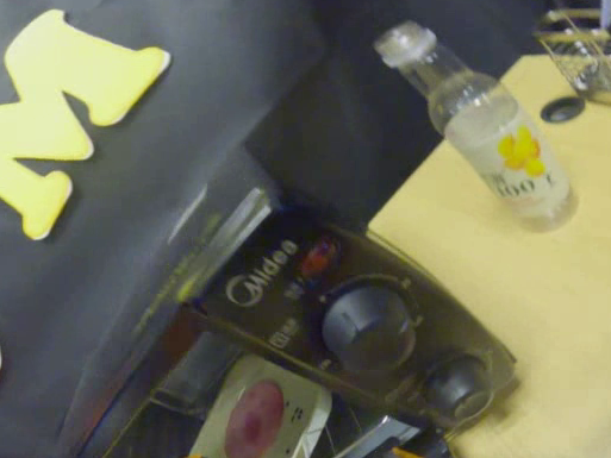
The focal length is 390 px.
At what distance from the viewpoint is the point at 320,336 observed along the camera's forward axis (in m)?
0.14

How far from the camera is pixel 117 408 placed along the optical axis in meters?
0.13

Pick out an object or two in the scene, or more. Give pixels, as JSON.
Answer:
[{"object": "plate", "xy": [260, 440]}, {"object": "clear bottle", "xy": [486, 132]}, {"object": "wire rack", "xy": [599, 54]}]

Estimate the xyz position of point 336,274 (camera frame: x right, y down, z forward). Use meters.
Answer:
(0.011, 0.018, 0.132)

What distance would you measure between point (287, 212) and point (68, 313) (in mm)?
581

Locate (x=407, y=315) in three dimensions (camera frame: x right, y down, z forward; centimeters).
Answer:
(3.8, 3.5, 13.3)

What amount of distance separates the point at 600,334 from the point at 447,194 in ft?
0.86

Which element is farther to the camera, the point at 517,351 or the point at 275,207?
the point at 517,351

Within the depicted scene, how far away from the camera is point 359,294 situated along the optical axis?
133mm

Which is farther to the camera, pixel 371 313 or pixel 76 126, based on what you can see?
pixel 76 126

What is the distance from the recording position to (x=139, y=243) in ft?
1.76

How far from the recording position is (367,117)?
1.809 ft

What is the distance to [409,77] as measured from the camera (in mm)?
233

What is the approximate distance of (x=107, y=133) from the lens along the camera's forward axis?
0.49 m

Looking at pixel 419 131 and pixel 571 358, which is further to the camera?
pixel 419 131

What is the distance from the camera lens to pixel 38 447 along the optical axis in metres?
0.58

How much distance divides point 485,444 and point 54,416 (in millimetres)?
788

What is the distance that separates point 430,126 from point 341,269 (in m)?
0.52
